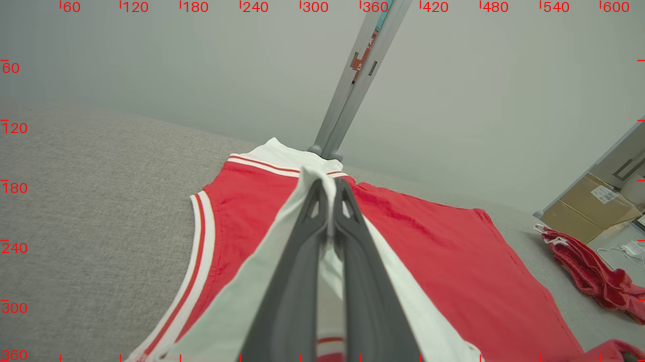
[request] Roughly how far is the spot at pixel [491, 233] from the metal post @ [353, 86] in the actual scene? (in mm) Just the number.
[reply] 438
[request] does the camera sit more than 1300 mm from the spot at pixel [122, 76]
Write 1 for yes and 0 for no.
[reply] 0
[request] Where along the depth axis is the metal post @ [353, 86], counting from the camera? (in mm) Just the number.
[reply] 611
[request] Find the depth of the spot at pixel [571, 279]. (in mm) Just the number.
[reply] 385
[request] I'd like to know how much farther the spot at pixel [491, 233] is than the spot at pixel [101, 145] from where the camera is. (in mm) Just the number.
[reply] 142
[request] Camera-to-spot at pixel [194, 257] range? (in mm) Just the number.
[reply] 189
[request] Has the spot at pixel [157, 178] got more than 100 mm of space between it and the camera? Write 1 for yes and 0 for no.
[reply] 1
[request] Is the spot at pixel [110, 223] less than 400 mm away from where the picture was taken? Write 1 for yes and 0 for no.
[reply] 1
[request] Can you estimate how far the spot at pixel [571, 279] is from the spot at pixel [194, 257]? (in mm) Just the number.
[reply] 553
